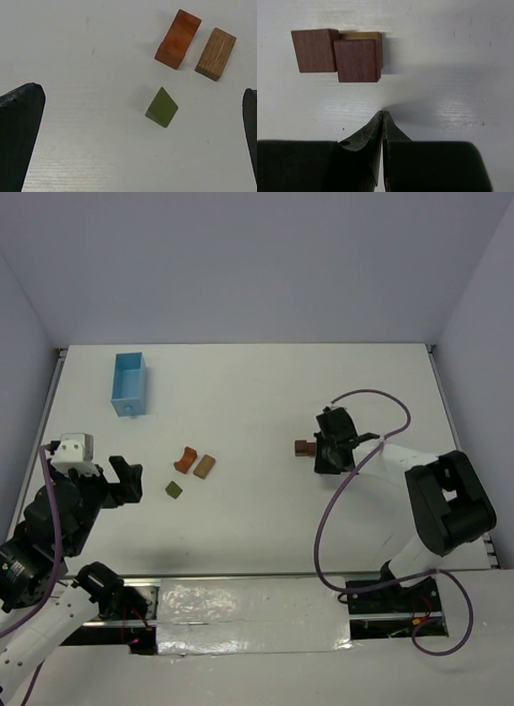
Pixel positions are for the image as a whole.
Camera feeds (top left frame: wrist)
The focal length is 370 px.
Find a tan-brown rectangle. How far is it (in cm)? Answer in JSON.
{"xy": [215, 52], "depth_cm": 43.3}
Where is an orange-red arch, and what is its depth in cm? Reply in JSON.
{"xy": [177, 39], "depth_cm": 43.1}
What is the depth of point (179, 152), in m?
0.39
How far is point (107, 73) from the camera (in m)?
0.41
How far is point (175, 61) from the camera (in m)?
0.42
